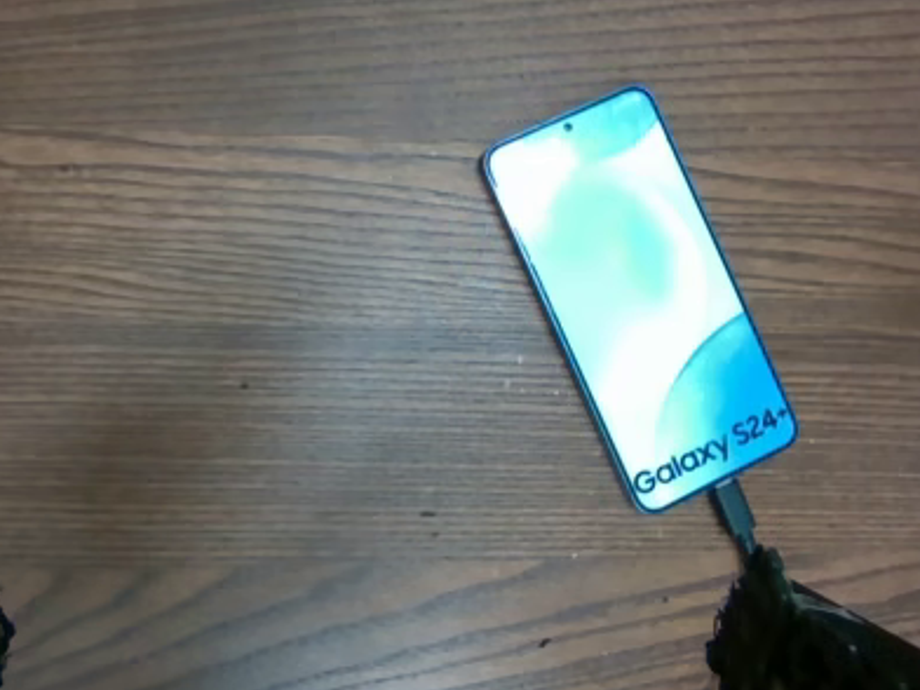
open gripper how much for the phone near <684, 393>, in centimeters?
7.6 cm

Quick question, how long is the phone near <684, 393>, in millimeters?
156 mm

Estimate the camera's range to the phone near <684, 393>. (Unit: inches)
11.8 in

